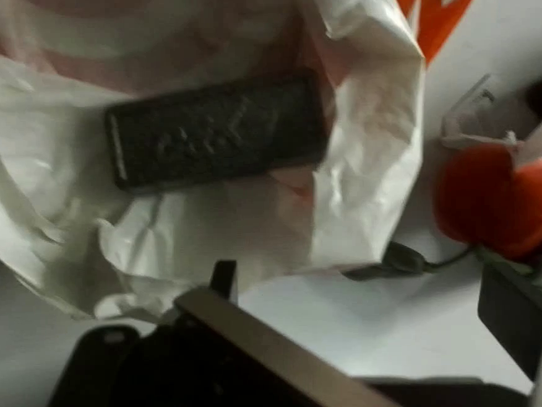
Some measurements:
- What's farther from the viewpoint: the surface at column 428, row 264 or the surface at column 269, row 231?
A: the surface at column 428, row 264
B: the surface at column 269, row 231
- A
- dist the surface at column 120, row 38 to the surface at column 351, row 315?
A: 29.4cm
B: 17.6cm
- A
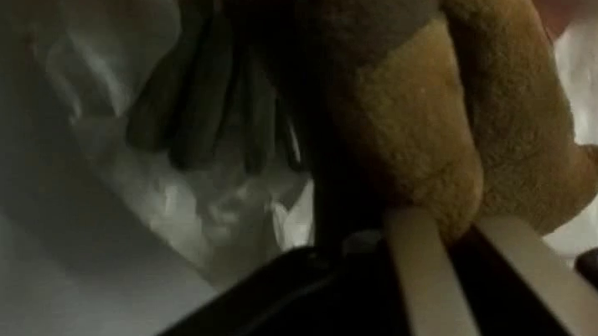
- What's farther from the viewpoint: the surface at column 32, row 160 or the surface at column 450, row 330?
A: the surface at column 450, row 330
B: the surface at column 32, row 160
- B
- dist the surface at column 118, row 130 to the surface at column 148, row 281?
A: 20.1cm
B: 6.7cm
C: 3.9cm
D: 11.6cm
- A
